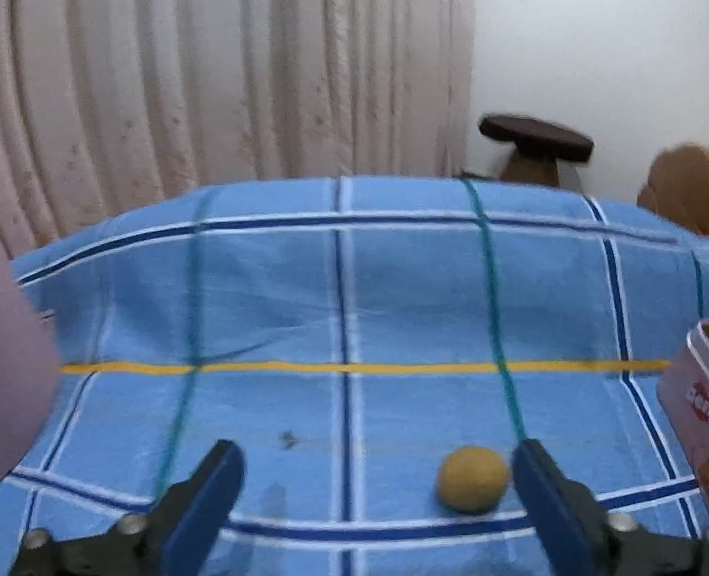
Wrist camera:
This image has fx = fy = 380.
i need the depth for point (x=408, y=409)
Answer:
Looks like 16.1 cm.
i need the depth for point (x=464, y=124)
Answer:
Looks like 216.7 cm.
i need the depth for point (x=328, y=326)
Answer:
Looks like 19.0 cm.
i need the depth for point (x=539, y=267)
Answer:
Looks like 18.7 cm.
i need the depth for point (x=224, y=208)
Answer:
Looks like 21.0 cm.
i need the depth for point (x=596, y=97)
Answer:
Looks like 172.2 cm.
